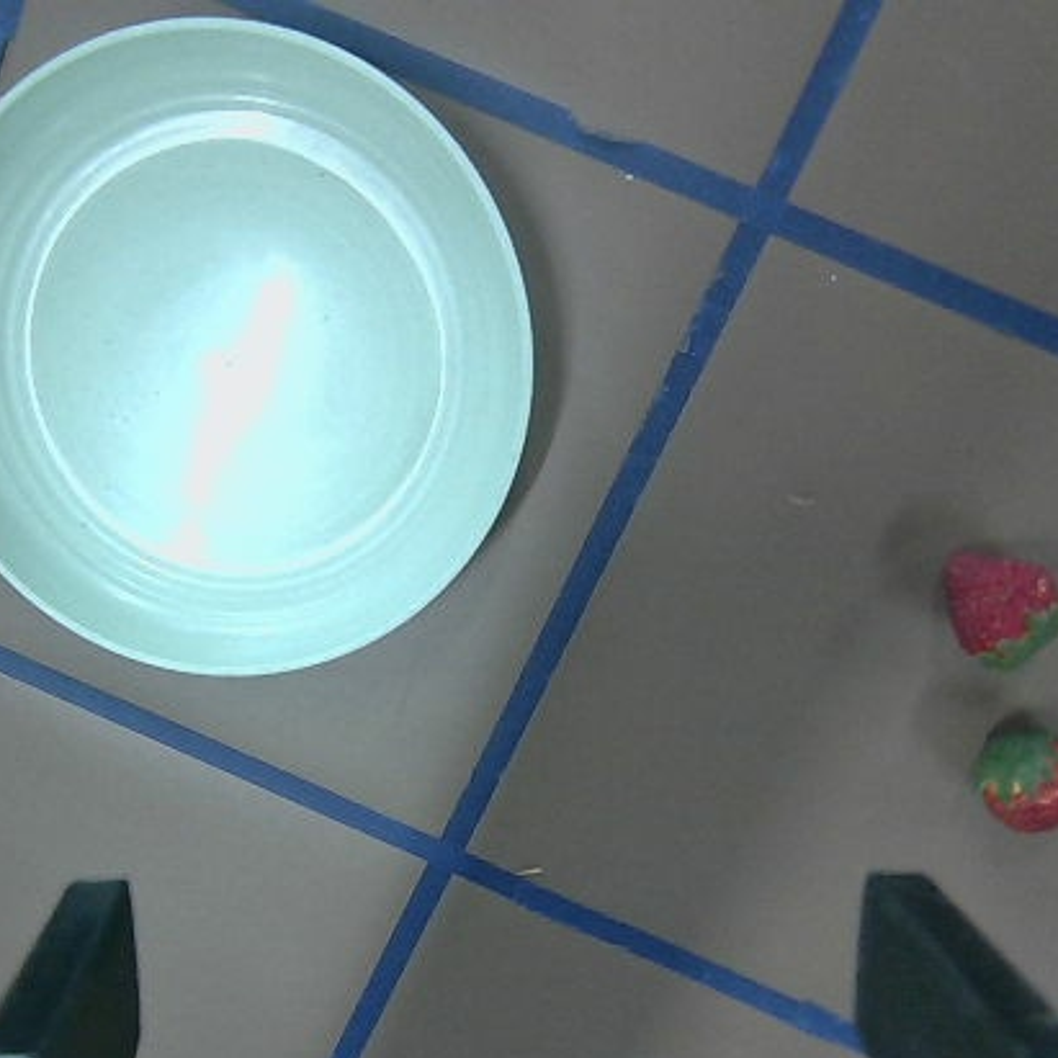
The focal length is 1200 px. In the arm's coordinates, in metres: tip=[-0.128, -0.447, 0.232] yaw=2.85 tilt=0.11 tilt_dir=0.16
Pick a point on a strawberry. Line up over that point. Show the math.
Strawberry: at (1007, 603)
Where the gripper would land: (534, 545)
Error right in the image ≈ 0.139 m
Error up in the image ≈ -0.011 m
Image right, in the arm's axes = (cos(yaw), sin(yaw)) = (cos(2.85), sin(2.85)) = (-0.958, 0.287)
Image up, in the arm's axes = (-sin(yaw), cos(yaw)) = (-0.287, -0.958)
Move = error right * image right + error up * image up = 0.139 * (-0.958, 0.287) + (-0.011) * (-0.287, -0.958) = (-0.130, 0.050) m
New position = tip + move = (-0.128, -0.447) + (-0.130, 0.050) = (-0.258, -0.397) m
Length of the move = sqrt((-0.130)^2 + 0.050^2) = 0.139 m
Lined up before moving (within 0.02 m)? 0.139 >= 0.02, so no
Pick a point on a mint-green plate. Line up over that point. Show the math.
Mint-green plate: at (217, 310)
Where the gripper would land: (534, 545)
Error right in the image ≈ -0.100 m
Error up in the image ≈ 0.075 m
Image right, in the arm's axes = (cos(yaw), sin(yaw)) = (cos(2.85), sin(2.85)) = (-0.958, 0.287)
Image up, in the arm's axes = (-sin(yaw), cos(yaw)) = (-0.287, -0.958)
Move = error right * image right + error up * image up = -0.100 * (-0.958, 0.287) + 0.075 * (-0.287, -0.958) = (0.074, -0.101) m
New position = tip + move = (-0.128, -0.447) + (0.074, -0.101) = (-0.054, -0.548) m
Length of the move = sqrt(0.074^2 + (-0.101)^2) = 0.125 m
Lined up before moving (within 0.02 m)? 0.125 >= 0.02, so no
